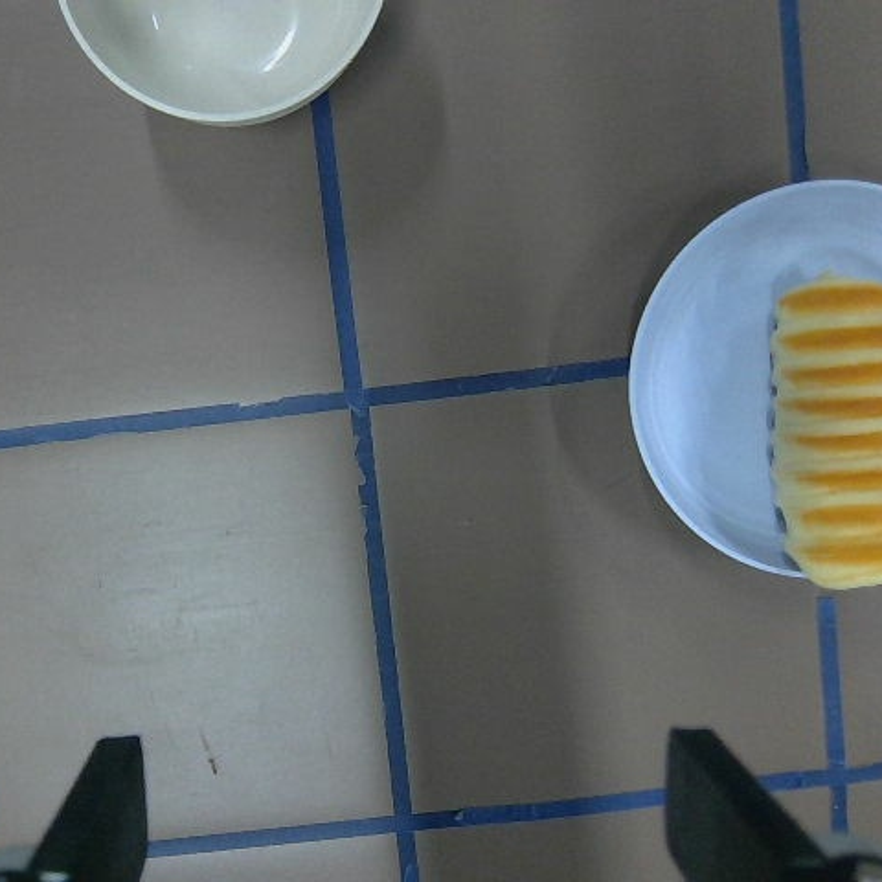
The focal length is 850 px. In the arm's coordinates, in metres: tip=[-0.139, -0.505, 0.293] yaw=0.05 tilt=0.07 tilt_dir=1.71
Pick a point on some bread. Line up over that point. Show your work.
Bread: at (844, 451)
Spot straight below the gripper: (365, 526)
Error right in the image ~ 0.226 m
Error up in the image ~ 0.040 m
Image right, in the arm's axes = (cos(yaw), sin(yaw)) = (cos(0.05), sin(0.05)) = (0.999, 0.050)
Image up, in the arm's axes = (-sin(yaw), cos(yaw)) = (-0.050, 0.999)
Move = error right * image right + error up * image up = 0.226 * (0.999, 0.050) + 0.040 * (-0.050, 0.999) = (0.224, 0.051) m
Target = tip + move = (-0.139, -0.505) + (0.224, 0.051) = (0.085, -0.454) m
Distance to move = sqrt(0.224**2 + 0.051**2) = 0.230 m
Lined up before moving (within 0.02 m)? 0.230 >= 0.02, so no
